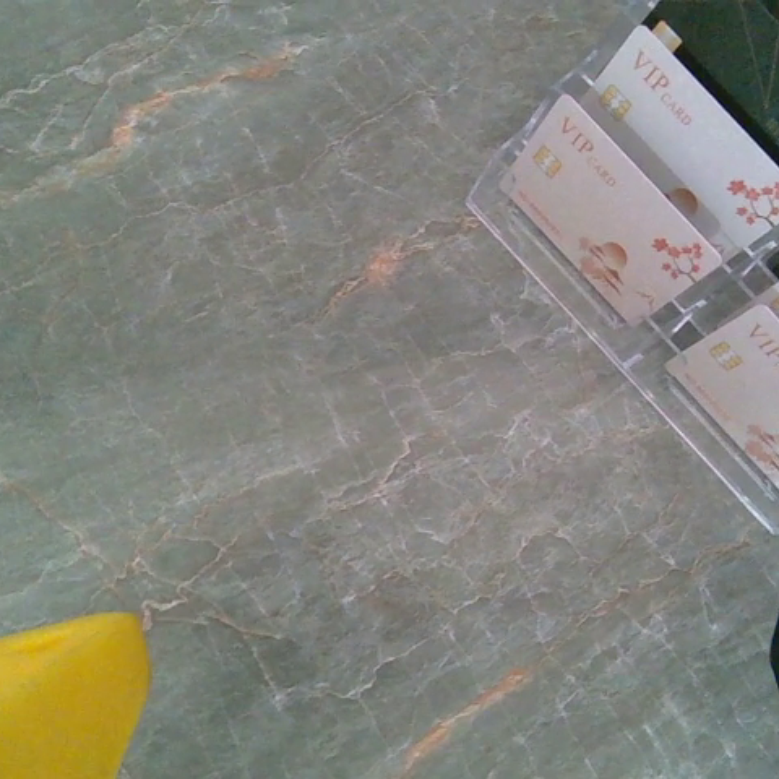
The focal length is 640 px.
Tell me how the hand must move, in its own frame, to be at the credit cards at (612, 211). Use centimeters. right by 6.0, up by 2.7, forward by 18.7
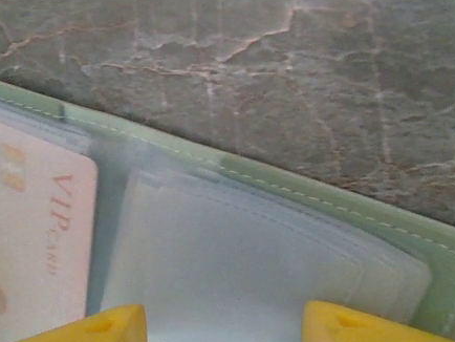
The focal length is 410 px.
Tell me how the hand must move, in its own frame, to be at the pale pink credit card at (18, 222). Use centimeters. left by 5.7, up by 0.9, forward by 2.7
